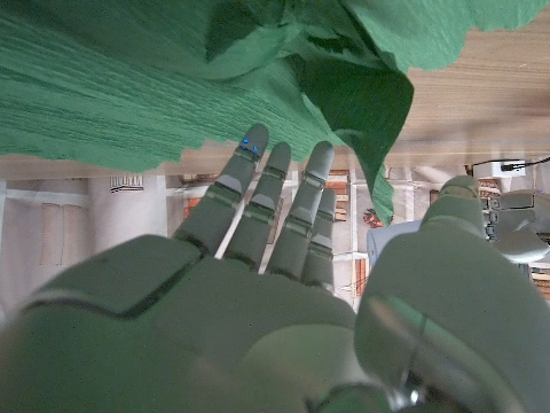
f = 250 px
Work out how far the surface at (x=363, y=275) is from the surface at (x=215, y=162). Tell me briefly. Just about 49.2 centimeters.
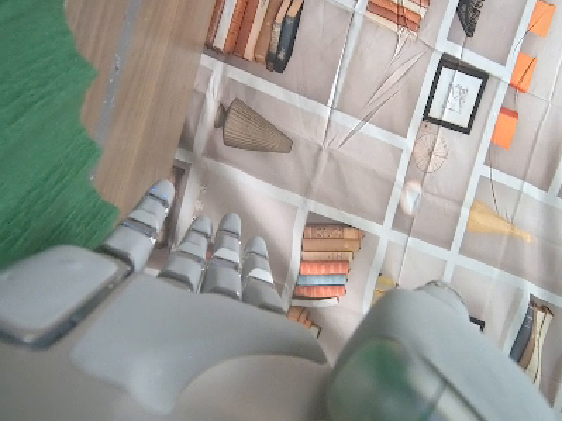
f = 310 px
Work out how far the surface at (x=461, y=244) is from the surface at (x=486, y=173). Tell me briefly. Just about 12.7 centimeters.
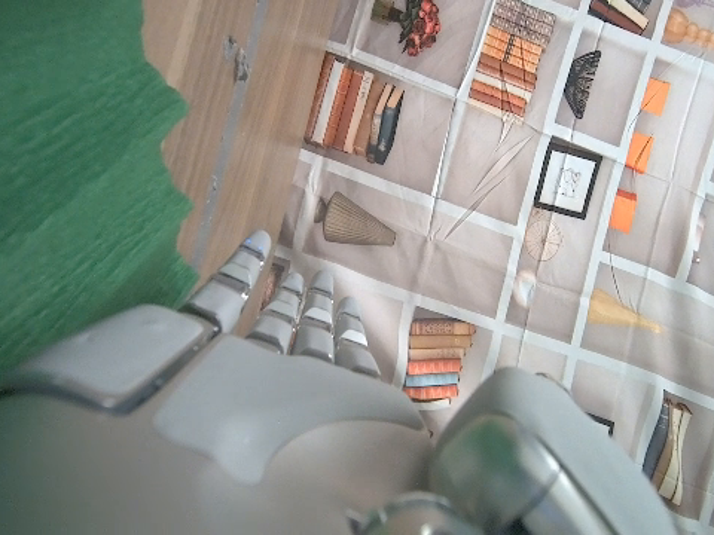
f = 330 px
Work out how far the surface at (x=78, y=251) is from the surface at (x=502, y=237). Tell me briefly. Just about 54.8 centimeters.
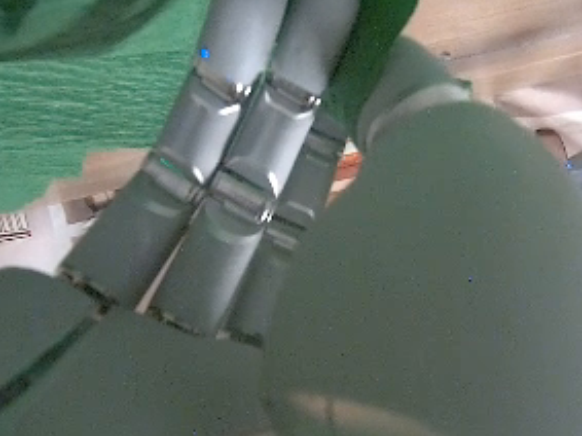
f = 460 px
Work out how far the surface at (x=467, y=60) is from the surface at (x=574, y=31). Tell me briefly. Just about 11.5 centimeters.
